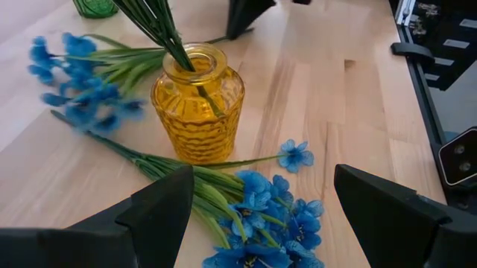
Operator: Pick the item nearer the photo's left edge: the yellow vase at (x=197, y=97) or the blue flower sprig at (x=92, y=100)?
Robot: The blue flower sprig.
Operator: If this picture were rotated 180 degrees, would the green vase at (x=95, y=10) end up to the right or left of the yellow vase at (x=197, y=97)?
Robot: Right.
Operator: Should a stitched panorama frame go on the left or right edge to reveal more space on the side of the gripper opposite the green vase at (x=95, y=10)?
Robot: Right.
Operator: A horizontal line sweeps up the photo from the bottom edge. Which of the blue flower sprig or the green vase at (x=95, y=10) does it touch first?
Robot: The blue flower sprig.
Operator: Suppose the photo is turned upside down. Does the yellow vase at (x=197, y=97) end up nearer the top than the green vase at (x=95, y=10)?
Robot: Yes.
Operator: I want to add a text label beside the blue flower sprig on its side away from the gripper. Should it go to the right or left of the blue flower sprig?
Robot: Left.
